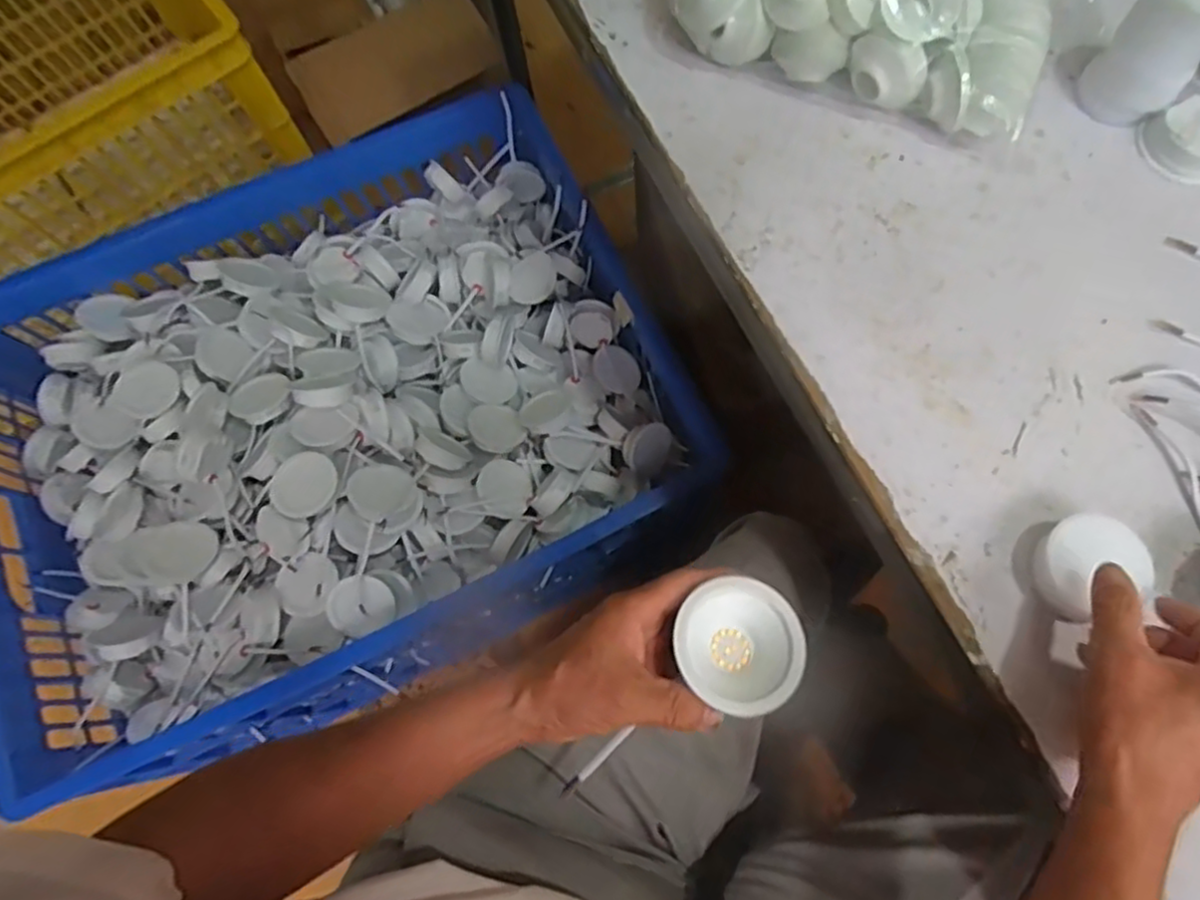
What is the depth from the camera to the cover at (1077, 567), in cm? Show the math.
Edge pixels: (1032, 568), (1154, 568)
Real size parallel to the image plane ~ 7.4 cm
Apparent size = 1154 - 1032 = 122 px
Focal length ~ 690 px
Depth = focal length * real size / apparent size = 690 * 7.4 / 122 = 41.9 cm
